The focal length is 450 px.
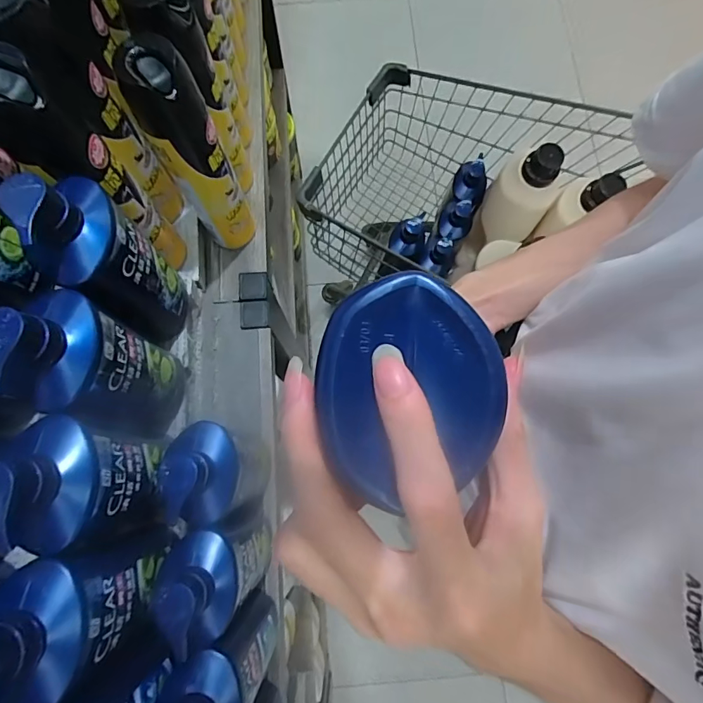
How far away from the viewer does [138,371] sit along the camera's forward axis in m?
0.379

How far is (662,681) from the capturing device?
22.3 centimetres

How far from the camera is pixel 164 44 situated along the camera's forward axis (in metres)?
0.371

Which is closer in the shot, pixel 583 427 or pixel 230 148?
pixel 583 427

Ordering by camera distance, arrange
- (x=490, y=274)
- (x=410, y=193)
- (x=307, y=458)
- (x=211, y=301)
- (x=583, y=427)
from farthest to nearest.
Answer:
(x=410, y=193), (x=211, y=301), (x=490, y=274), (x=583, y=427), (x=307, y=458)

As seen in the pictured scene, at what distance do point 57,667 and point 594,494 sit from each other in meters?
0.345

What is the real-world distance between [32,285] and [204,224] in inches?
9.65

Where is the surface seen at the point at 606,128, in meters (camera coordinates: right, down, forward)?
(0.452, -0.395, 0.796)

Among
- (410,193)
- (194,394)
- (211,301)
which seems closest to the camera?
(194,394)

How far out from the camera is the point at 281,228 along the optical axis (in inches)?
39.45

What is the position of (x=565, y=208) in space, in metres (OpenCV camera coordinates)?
(0.380, -0.254, 0.796)

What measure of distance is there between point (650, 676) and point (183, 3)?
23.19 inches

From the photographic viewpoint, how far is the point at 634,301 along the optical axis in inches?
9.90

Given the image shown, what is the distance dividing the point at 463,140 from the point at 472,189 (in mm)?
146

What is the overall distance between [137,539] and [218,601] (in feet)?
0.352

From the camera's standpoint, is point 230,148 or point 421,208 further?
point 421,208

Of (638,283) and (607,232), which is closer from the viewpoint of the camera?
(638,283)

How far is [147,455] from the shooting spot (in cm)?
38.6

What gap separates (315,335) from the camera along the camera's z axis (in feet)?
4.845

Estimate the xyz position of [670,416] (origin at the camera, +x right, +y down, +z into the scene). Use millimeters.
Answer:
(156, 32, 220)

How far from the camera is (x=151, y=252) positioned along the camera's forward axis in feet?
1.352

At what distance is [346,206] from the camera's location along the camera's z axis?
3.436 ft

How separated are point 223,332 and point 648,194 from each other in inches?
19.49
